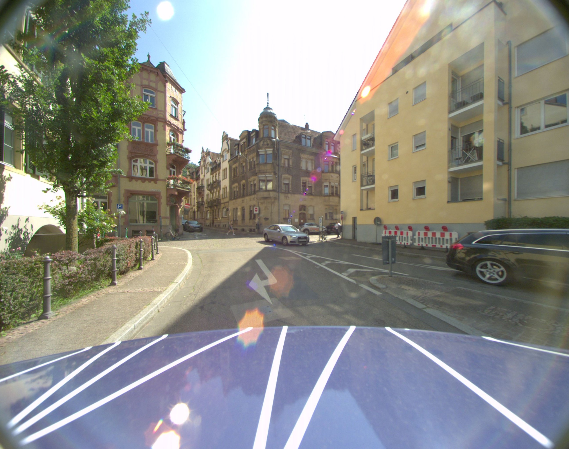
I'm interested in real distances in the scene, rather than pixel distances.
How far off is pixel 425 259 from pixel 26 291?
39.3 feet

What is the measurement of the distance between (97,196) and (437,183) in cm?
1476

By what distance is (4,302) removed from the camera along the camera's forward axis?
2.54 m

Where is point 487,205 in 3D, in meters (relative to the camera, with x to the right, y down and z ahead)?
(8.99, -0.92, 8.90)

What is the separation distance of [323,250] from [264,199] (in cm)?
1439

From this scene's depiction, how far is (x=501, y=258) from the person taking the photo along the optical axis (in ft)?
15.7

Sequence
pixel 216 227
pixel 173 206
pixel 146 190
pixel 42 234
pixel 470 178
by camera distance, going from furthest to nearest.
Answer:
1. pixel 216 227
2. pixel 173 206
3. pixel 146 190
4. pixel 470 178
5. pixel 42 234

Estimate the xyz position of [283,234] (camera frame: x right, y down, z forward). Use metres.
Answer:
(-0.18, 0.55, 13.94)

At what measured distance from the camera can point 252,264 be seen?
8400mm

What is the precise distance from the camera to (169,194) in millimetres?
19770

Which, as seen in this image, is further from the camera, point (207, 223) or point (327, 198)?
point (207, 223)

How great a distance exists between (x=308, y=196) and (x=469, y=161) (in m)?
19.5

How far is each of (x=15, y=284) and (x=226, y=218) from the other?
110 feet

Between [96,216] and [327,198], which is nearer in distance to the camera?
[96,216]

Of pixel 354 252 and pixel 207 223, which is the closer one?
pixel 354 252

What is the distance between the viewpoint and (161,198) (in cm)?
1956

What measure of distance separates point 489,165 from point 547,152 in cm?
189

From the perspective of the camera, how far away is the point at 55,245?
7.30 metres

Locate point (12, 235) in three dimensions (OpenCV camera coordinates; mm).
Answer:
(-8225, 262, 6016)

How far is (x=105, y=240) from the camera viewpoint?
25.9ft

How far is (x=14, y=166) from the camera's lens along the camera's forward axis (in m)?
6.21

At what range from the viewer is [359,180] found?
50.6 ft

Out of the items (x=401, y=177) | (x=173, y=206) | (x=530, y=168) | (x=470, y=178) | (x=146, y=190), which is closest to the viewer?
(x=530, y=168)
